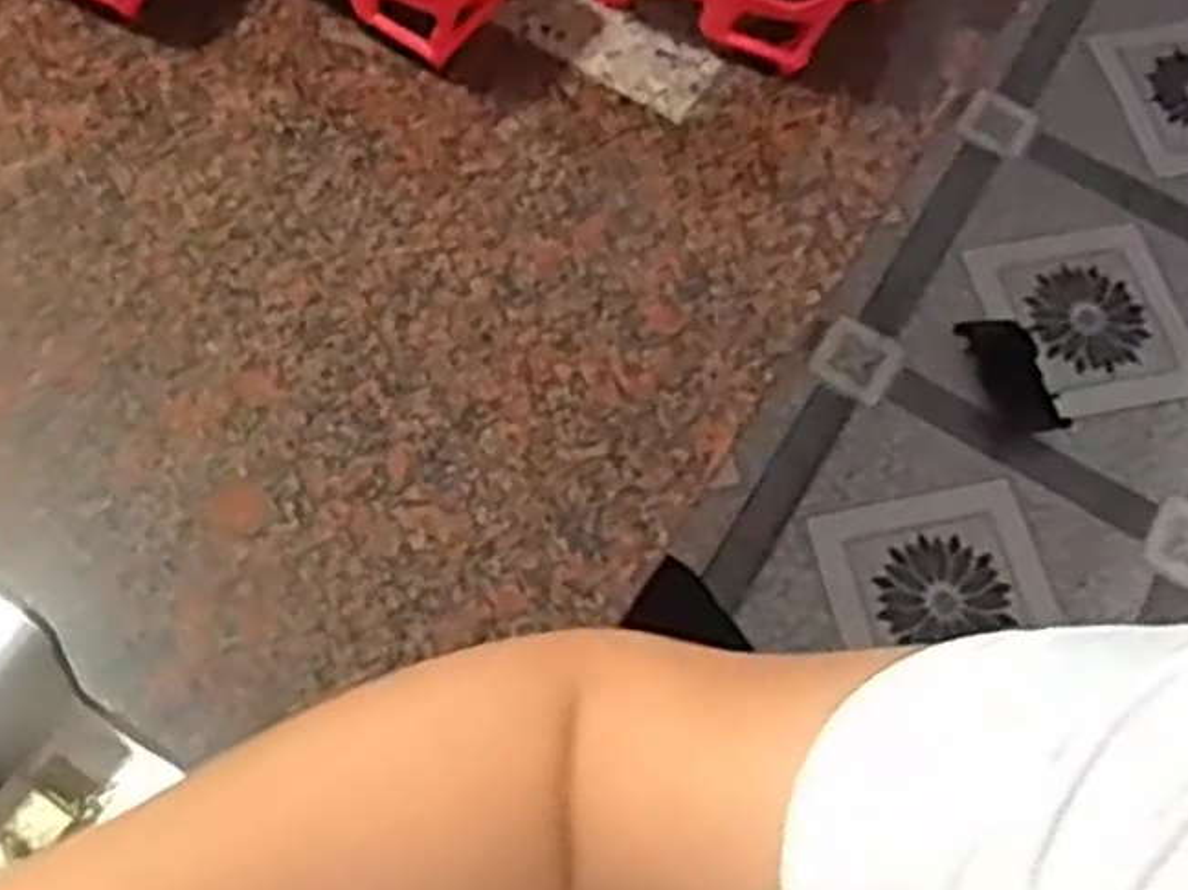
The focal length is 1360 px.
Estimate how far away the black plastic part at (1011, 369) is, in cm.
141.4
